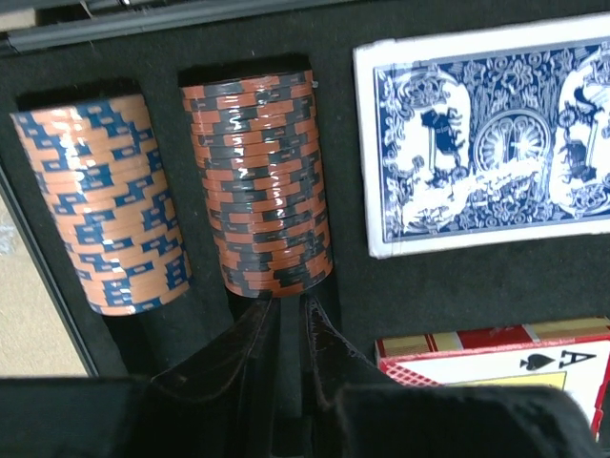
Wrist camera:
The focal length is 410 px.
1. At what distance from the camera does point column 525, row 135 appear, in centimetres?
11.9
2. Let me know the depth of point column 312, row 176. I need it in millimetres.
124
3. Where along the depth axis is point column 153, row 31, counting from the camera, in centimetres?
11.6
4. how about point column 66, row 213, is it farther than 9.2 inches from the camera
No
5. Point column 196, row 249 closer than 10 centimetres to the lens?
No
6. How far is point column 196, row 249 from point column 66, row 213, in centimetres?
4.2
